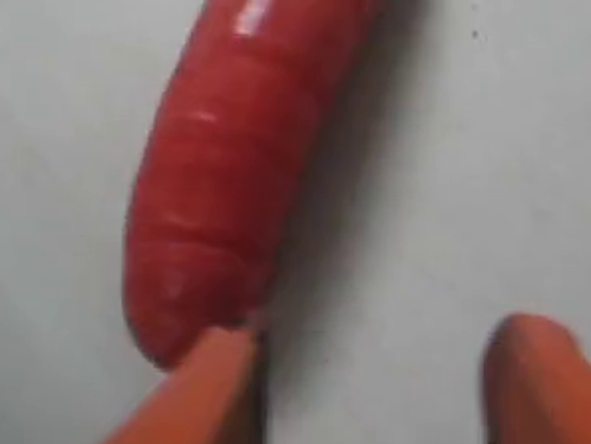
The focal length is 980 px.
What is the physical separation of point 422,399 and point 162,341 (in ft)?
0.17

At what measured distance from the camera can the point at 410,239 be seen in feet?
0.63

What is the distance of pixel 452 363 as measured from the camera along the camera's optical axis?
18.9cm

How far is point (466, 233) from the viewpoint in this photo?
0.19m

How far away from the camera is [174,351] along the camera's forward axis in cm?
18.0

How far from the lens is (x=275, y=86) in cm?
17.4

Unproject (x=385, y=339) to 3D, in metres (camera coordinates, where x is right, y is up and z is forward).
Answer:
(0.018, -0.023, 0.193)

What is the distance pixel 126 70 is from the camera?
208 millimetres

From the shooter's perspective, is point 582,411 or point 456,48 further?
point 456,48

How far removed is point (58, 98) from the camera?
213 mm

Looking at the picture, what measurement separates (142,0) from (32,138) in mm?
38

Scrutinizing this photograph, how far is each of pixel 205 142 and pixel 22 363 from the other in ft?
0.25

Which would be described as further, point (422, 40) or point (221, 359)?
point (422, 40)

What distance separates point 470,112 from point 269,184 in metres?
0.04

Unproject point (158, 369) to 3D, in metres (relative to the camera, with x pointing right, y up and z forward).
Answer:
(-0.025, -0.027, 0.188)

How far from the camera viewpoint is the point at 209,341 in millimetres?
111

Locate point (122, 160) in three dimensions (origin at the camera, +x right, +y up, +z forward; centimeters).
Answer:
(-3.6, 1.3, 20.9)

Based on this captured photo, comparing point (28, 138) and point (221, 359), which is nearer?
point (221, 359)

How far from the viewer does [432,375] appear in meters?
0.19

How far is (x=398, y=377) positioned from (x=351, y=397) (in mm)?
10

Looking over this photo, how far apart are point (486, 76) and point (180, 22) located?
0.213ft
